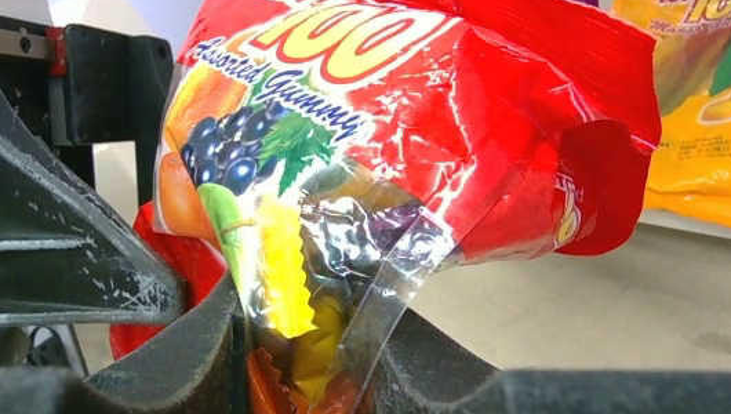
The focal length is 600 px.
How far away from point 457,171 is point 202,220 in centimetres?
6.0

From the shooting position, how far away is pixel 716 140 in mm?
346

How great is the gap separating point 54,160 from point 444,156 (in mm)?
127

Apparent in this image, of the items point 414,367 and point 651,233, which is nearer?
point 414,367

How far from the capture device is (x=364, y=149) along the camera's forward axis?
0.101 m

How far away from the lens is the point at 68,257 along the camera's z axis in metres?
0.169

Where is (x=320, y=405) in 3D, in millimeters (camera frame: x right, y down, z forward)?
(-7, 32, 97)

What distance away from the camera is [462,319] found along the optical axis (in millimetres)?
451

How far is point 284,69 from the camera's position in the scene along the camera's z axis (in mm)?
119

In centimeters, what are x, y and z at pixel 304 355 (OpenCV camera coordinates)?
(-1.0, 2.4, 9.6)

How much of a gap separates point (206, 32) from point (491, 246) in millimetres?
87

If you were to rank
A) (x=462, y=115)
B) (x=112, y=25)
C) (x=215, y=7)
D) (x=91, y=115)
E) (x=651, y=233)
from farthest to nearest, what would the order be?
(x=112, y=25) > (x=651, y=233) > (x=91, y=115) > (x=215, y=7) > (x=462, y=115)

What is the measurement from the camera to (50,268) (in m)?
0.170

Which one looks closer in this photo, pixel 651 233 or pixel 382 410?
pixel 382 410

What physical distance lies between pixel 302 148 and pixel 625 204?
0.241 feet

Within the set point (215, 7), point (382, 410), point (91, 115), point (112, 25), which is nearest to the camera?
point (382, 410)

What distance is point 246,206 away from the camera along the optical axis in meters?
0.106

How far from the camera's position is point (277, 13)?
133 mm

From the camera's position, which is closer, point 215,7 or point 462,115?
point 462,115

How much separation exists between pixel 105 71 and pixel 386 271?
20.7 centimetres

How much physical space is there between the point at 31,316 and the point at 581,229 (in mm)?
151

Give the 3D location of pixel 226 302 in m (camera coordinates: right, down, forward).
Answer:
(-0.025, 0.017, 0.105)

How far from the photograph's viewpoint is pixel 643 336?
40.4 centimetres
